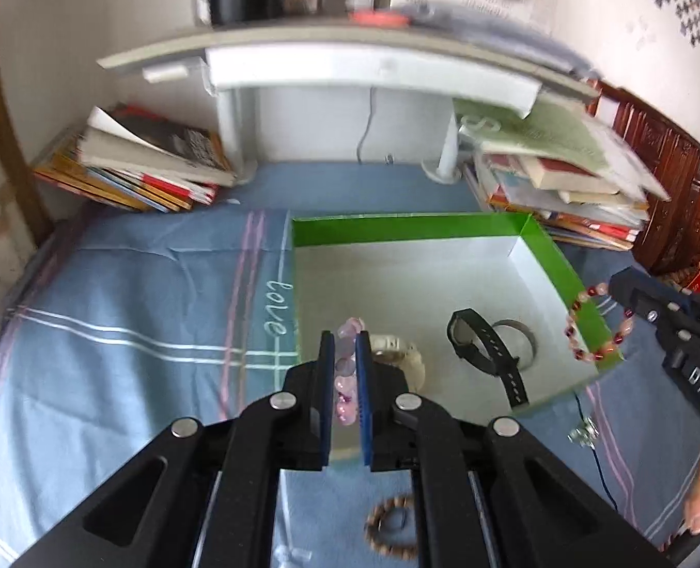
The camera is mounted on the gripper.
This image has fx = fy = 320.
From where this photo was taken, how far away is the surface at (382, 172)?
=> 50.8 centimetres from the camera.
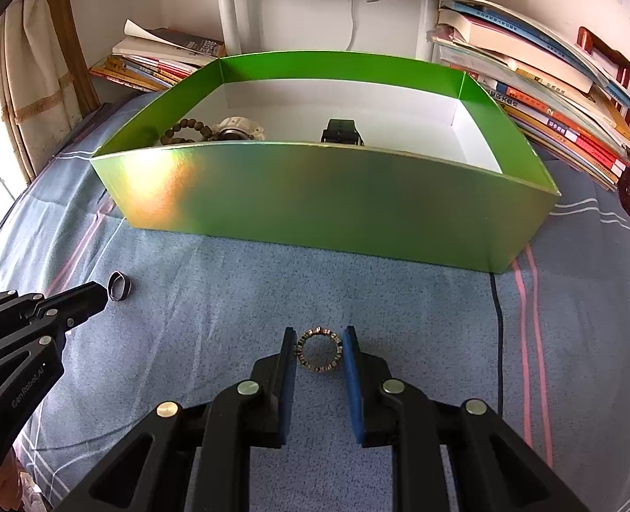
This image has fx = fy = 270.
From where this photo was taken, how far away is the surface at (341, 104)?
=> 27.0 centimetres from the camera.
